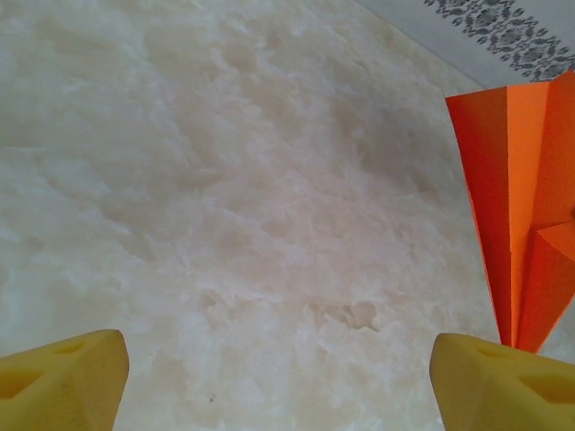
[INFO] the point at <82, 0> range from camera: 304 mm
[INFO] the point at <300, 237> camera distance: 343 mm
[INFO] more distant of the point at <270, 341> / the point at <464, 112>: the point at <270, 341>
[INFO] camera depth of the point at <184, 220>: 290 mm
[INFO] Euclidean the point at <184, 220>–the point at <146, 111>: 97 mm
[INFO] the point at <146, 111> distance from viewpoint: 303 mm
